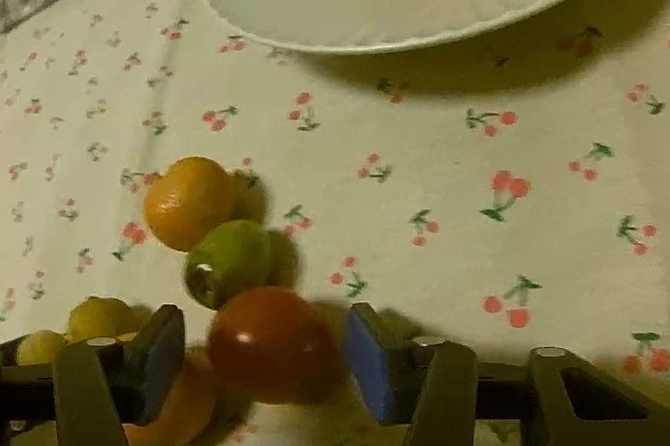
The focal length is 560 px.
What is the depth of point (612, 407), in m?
0.068
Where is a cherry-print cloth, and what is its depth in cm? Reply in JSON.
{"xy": [630, 177], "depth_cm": 14.6}
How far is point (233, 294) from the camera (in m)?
0.176
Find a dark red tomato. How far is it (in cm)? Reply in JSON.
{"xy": [273, 346], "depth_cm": 14.9}
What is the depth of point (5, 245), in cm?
28.3
